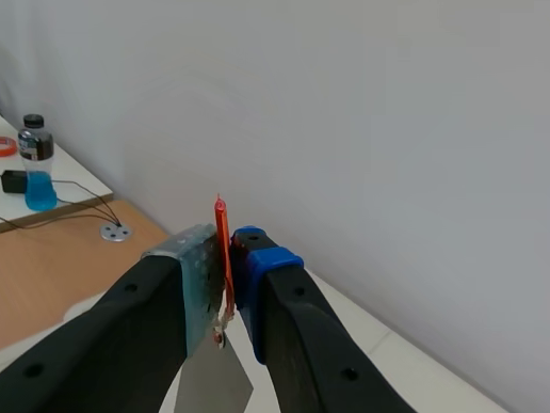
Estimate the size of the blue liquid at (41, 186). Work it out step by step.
Actual span: about 9.2 cm
Endpoints: (41, 172), (41, 210)
Span in pixels = 210 - 172 = 38 px
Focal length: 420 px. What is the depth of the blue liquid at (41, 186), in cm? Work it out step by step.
Distance from the camera = focal length * actual span / span in pixels = 420 * 9.2 / 38 = 101.7 cm
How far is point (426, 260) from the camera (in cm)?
62.7
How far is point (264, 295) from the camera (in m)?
0.101
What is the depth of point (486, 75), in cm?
49.4
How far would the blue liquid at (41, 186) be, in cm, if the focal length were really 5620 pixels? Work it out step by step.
Distance from the camera = focal length * actual span / span in pixels = 5620 * 9.2 / 38 = 1360.6 cm
